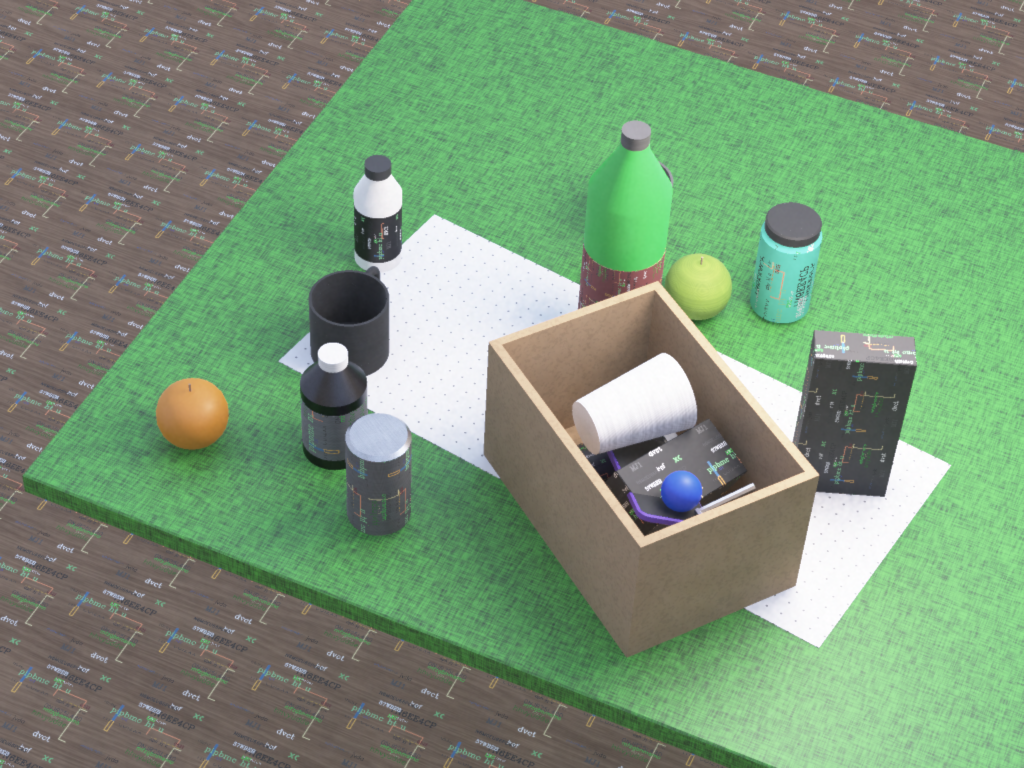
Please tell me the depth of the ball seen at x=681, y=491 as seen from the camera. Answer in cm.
The camera is 215cm from the ball seen at x=681, y=491.
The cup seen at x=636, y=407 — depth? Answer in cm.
The depth is 220cm.
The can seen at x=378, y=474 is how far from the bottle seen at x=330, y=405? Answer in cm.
Roughly 11cm.
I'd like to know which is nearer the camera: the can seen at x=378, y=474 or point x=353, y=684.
The nearer one is the can seen at x=378, y=474.
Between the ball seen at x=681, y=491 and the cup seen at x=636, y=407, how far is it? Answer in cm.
10cm or so.
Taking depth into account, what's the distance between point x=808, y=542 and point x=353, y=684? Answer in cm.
approx 117cm
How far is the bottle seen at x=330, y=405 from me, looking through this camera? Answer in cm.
228cm.
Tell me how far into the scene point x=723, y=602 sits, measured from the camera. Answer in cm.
Depth: 222cm.
